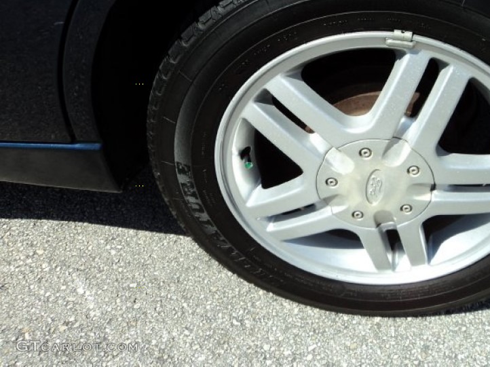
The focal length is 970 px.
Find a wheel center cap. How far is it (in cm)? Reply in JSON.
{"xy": [374, 183], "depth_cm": 128.1}
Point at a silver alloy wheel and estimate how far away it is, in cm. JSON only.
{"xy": [379, 167], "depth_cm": 126.8}
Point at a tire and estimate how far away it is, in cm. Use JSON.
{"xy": [384, 133], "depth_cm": 124.1}
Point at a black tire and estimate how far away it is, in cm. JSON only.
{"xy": [423, 12], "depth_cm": 116.6}
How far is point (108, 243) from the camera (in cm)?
151.8
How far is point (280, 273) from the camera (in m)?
1.359
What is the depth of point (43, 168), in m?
1.307
